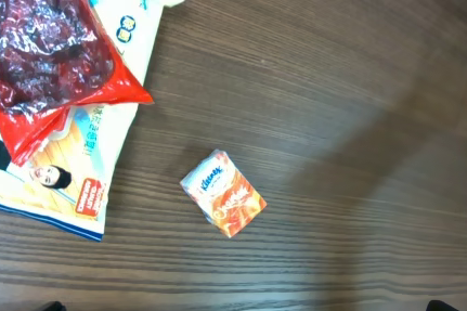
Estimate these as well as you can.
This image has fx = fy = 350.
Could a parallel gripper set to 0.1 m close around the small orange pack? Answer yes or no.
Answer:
Yes
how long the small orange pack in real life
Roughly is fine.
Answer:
0.07 m
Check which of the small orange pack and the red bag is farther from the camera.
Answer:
The small orange pack
